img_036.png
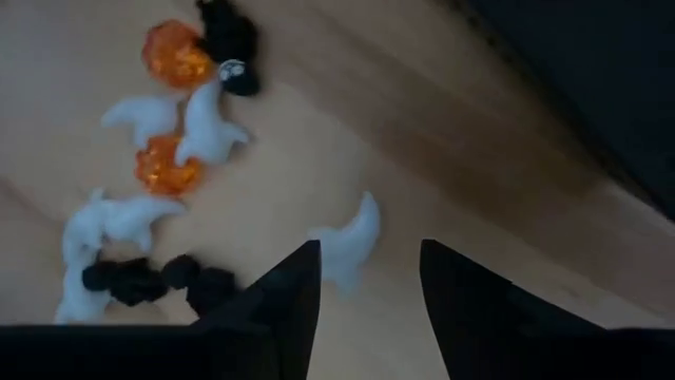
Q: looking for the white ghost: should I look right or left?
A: left
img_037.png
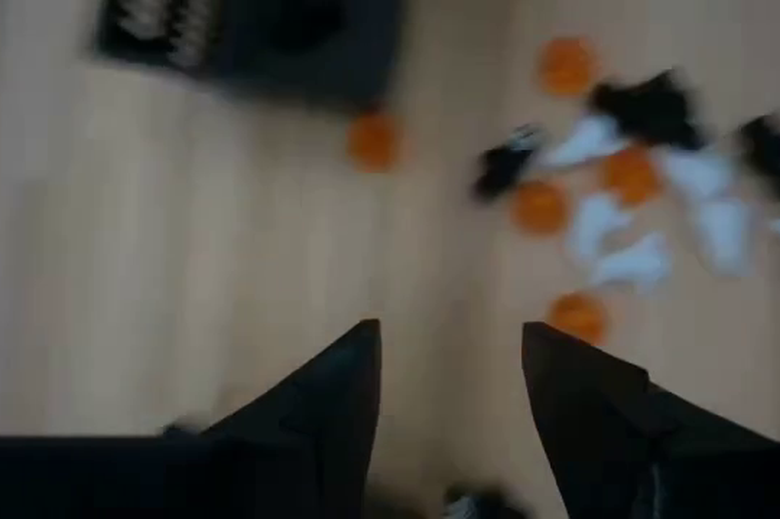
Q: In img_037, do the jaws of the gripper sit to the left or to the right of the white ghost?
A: left
